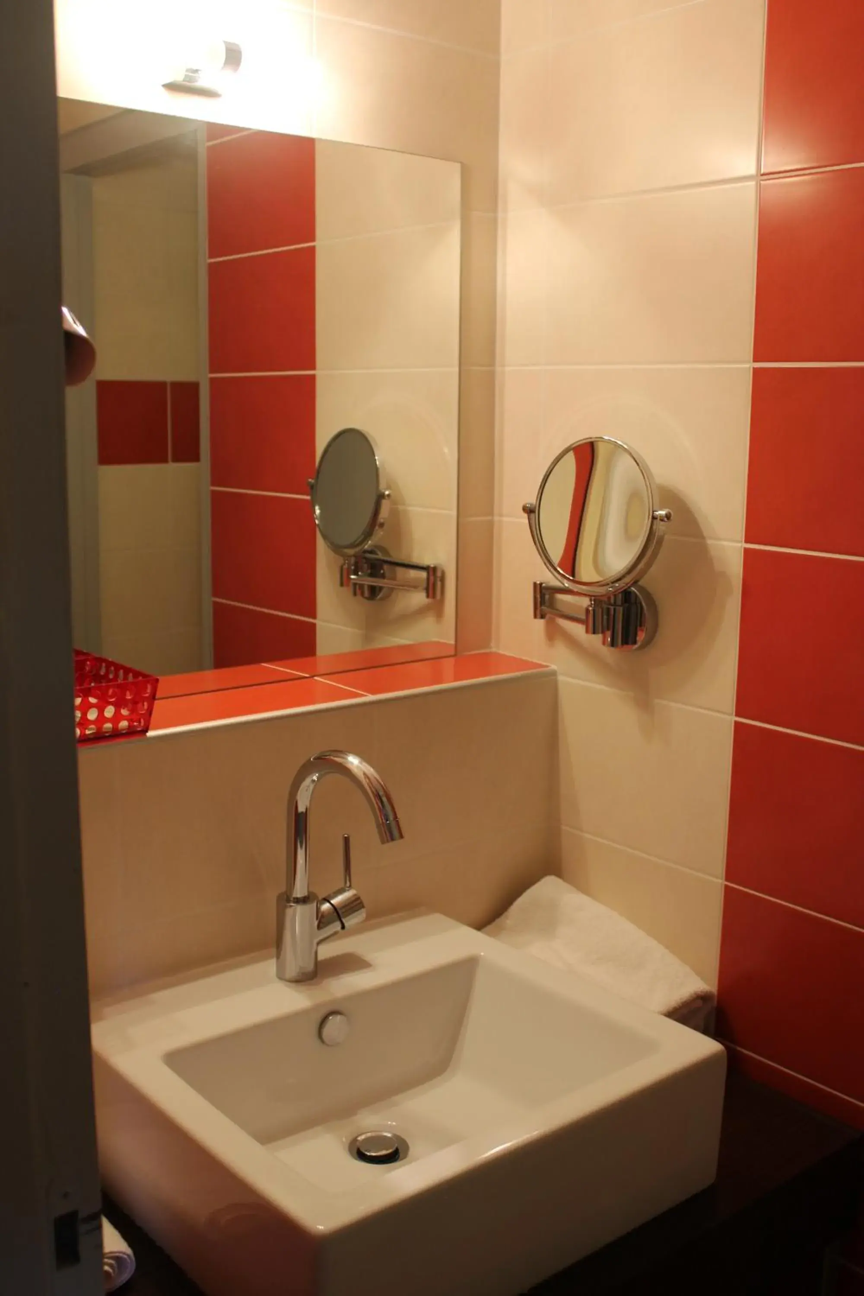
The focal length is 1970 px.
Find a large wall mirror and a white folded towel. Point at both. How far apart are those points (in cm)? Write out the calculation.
Large wall mirror: pixel (253, 388), depth ≈ 218.1 cm
White folded towel: pixel (604, 950), depth ≈ 219.6 cm
Offset across the image ≈ 73.6 cm
Depth offset = 219.6 − 218.1 = 1.5 cm
Straight-line distance = √(offset across the image² + depth offset²) = √(73.6² + 1.5²) = 73.6 cm
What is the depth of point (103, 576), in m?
2.076
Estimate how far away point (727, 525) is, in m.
2.099
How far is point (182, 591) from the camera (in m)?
2.156
